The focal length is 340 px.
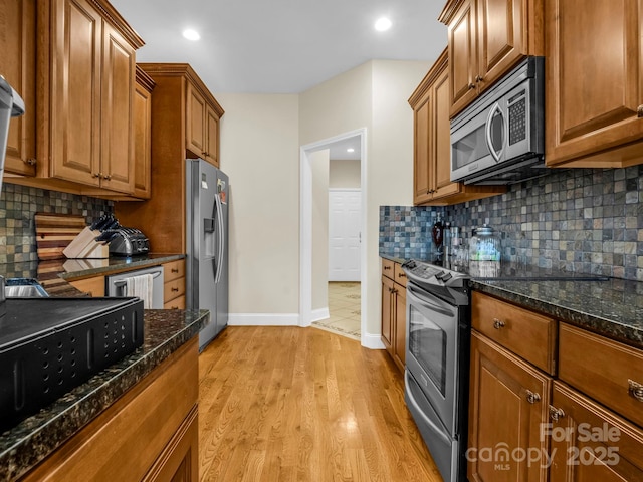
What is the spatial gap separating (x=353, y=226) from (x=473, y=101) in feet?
18.1

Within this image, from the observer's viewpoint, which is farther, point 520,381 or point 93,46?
point 93,46

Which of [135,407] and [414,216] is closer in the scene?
[135,407]

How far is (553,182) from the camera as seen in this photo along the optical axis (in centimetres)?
176

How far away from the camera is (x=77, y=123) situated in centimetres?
200

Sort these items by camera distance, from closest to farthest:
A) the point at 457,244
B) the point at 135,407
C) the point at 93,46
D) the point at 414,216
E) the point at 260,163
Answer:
the point at 135,407, the point at 93,46, the point at 457,244, the point at 414,216, the point at 260,163

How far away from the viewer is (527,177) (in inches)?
73.4

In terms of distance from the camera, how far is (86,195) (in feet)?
8.74

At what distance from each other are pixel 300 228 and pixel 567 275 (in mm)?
2848

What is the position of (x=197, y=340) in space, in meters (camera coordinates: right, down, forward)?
(-0.31, 0.25, 0.86)

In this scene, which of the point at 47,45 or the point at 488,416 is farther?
the point at 47,45

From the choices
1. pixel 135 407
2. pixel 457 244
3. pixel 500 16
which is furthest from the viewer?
pixel 457 244

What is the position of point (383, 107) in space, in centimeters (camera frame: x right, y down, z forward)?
(60, -129, 327)

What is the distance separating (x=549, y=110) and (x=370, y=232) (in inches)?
80.1

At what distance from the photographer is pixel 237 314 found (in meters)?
4.00

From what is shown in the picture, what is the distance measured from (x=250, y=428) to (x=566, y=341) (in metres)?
1.66

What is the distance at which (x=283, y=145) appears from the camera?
402 centimetres

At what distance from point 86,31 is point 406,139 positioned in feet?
8.43

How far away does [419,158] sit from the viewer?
9.77 ft

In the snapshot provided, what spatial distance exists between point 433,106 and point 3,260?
120 inches

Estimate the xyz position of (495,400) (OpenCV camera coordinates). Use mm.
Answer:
(616, 563, 1196)

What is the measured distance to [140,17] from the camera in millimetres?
2650

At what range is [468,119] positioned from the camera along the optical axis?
1.90 m
